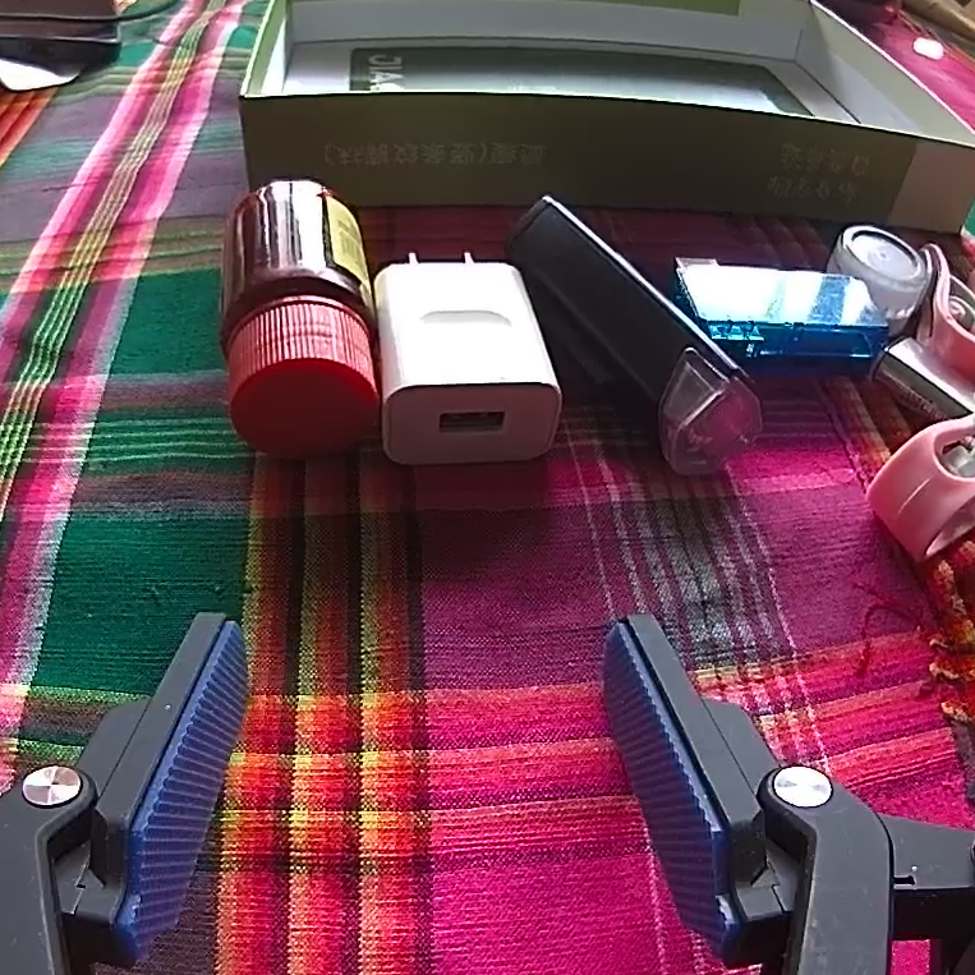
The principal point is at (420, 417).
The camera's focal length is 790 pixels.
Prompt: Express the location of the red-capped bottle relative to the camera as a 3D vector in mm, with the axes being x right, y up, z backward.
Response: [-23, 20, -138]

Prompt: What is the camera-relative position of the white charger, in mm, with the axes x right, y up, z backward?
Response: [8, 12, -142]

